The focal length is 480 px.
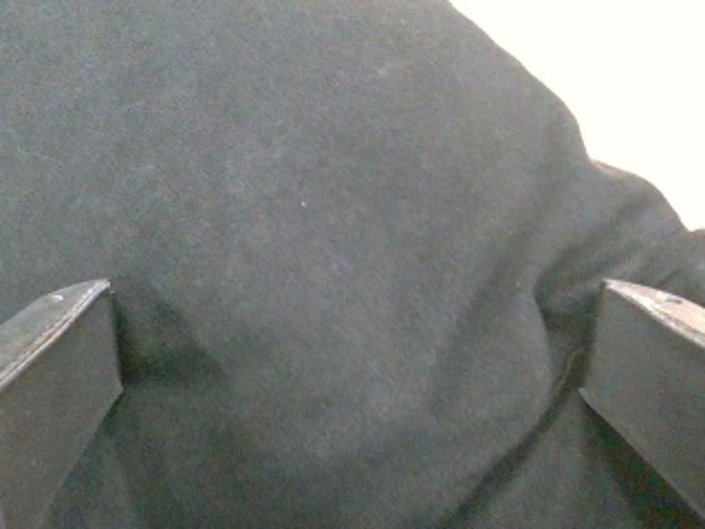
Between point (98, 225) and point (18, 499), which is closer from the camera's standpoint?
point (18, 499)

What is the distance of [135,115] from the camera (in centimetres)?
11.1

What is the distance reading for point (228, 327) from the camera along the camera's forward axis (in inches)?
3.57

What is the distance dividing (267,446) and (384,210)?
52 mm

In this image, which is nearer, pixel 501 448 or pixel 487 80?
pixel 501 448

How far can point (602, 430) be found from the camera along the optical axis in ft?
0.306

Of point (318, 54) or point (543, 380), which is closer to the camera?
point (543, 380)

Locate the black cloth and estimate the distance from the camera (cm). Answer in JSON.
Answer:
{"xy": [283, 199], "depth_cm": 9.9}

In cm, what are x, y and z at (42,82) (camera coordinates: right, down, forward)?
(-8.0, -4.7, 11.6)

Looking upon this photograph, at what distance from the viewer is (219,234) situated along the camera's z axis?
0.095 m

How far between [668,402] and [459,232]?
0.044 metres

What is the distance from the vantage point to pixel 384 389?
89 millimetres

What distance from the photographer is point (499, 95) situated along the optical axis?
115mm

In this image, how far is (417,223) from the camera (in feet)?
0.327

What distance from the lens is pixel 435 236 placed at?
0.325 feet

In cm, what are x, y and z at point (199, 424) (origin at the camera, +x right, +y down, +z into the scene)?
(-3.0, 3.1, 9.0)

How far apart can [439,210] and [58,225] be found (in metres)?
0.082

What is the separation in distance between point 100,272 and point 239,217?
0.031 metres
